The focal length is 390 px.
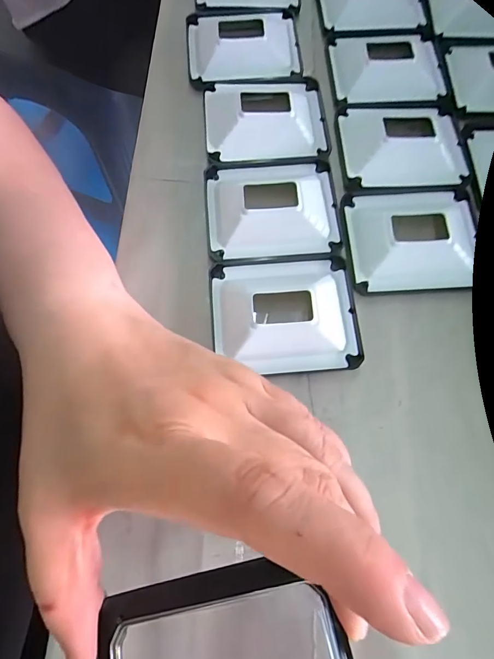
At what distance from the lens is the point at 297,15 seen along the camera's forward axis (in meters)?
0.31

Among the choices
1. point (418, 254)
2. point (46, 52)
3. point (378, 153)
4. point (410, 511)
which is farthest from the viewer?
point (46, 52)

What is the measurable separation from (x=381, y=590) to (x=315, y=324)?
139 mm

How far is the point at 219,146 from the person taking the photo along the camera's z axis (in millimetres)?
249

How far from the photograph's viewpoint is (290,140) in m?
0.25

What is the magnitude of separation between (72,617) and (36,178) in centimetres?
18.8

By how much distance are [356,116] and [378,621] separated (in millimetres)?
279

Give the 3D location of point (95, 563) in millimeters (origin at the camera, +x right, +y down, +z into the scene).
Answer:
(-50, 77, 129)

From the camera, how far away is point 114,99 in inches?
25.58

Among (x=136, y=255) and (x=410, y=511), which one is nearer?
(x=410, y=511)

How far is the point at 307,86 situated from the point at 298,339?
0.19 metres

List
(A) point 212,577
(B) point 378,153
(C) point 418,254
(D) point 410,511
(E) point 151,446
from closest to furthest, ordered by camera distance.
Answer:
(E) point 151,446 < (A) point 212,577 < (D) point 410,511 < (C) point 418,254 < (B) point 378,153

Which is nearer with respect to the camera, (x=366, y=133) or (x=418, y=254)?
(x=418, y=254)

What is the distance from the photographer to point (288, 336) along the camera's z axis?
207 millimetres

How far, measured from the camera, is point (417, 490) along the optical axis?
0.655ft

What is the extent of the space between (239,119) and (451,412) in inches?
8.45

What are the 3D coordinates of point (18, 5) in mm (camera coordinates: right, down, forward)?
(-312, -442, 531)

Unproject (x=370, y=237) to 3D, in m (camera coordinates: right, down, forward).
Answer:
(0.073, -0.054, 0.230)

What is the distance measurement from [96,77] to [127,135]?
11.0cm

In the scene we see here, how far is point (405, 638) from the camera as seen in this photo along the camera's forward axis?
7.6 centimetres

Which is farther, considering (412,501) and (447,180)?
(447,180)

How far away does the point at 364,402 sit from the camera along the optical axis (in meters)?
0.20

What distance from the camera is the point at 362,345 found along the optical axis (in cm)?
21.4
